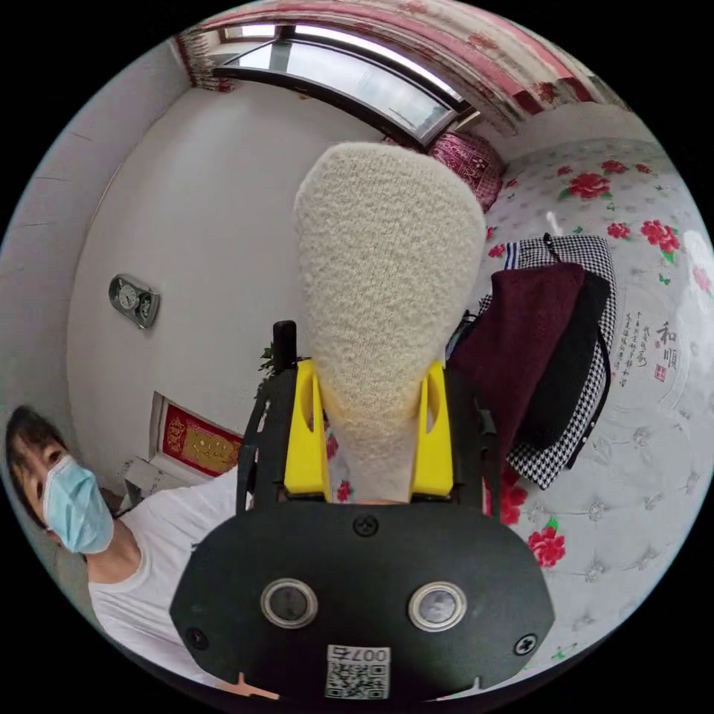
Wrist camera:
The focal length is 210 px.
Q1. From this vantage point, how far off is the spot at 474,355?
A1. approx. 30.5 centimeters

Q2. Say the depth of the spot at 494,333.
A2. approx. 27.7 centimeters

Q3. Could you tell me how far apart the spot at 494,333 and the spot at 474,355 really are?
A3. approx. 4.7 centimeters

